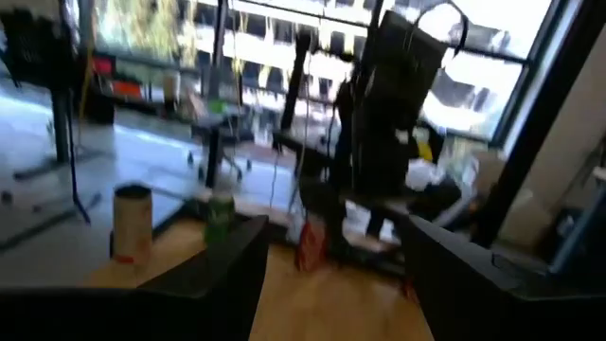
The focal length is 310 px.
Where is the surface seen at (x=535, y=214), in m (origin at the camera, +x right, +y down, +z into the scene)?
(2.329, 0.413, 3.076)

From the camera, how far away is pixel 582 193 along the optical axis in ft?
9.432

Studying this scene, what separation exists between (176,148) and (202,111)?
1468 mm

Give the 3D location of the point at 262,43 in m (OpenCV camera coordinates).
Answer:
(-0.433, -1.314, 3.072)

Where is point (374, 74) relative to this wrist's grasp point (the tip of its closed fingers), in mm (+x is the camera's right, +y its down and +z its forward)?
(64, -126, 220)

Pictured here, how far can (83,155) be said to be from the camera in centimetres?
299.1

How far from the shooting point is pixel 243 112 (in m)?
2.719

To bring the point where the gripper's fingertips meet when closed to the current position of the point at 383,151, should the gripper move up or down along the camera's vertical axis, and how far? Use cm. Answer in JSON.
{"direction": "up", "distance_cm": 4.4}

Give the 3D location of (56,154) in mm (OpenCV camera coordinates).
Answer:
(-2376, -180, 2886)

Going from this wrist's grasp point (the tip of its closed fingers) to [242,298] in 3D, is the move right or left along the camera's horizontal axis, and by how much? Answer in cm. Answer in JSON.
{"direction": "left", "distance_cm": 2.6}

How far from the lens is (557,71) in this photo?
537 millimetres

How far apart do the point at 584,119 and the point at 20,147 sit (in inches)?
205.79

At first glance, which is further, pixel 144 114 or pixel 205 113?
pixel 205 113

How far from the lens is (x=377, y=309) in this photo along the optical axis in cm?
65.2

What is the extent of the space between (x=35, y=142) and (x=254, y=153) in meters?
2.163

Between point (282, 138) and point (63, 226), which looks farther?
point (63, 226)

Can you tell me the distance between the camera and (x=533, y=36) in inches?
110.93

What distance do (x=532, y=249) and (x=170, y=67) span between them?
166.99 inches

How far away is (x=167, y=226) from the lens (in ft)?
2.499

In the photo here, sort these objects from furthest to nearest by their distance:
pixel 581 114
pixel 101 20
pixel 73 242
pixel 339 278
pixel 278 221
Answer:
pixel 101 20 → pixel 581 114 → pixel 73 242 → pixel 278 221 → pixel 339 278

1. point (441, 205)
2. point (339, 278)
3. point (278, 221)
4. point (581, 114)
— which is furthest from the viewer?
point (581, 114)

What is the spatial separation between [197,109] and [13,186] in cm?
147.5

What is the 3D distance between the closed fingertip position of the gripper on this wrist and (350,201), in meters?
0.265

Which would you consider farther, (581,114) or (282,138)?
(581,114)

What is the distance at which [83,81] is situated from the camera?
2211 millimetres

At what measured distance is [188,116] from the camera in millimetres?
2199

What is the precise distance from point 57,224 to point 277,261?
1.994 meters
